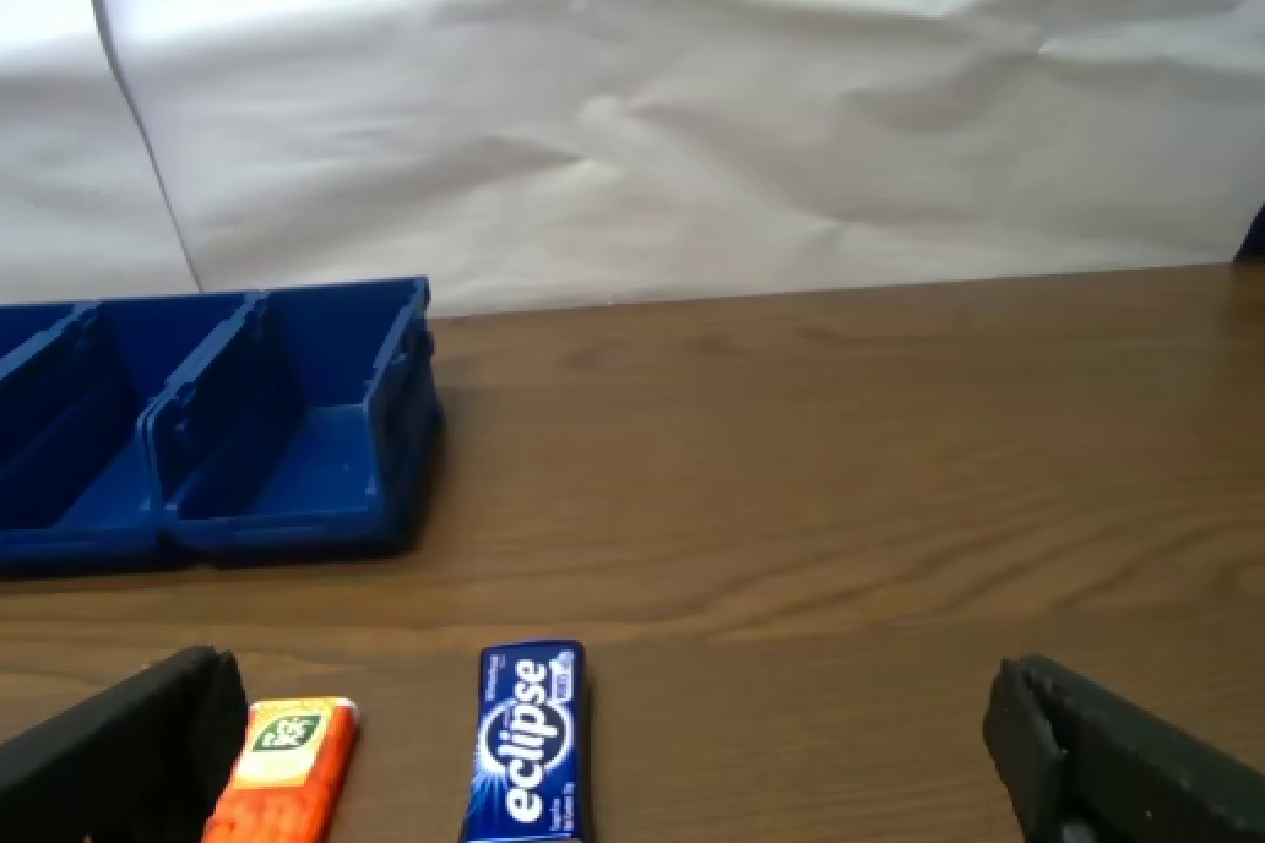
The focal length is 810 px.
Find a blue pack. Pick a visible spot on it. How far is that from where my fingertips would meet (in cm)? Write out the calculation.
Where the fingertips would meet: pixel (625, 656), depth ~ 9.9 cm
Blue pack: pixel (533, 731), depth ~ 26.4 cm
Forward = object depth - fingertip depth = 26.4 - 9.9 = 16.5 cm
Right of the fingertips ~ -3.0 cm
Down from the fingertips ~ 7.6 cm
Straight-line distance = sqrt(forward**2 + right**2 + down**2) = sqrt(16.5**2 + (-3.0)**2 + 7.6**2) = 18.4 cm
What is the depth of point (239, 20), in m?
0.49
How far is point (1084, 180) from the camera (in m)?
0.59
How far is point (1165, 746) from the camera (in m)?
0.07
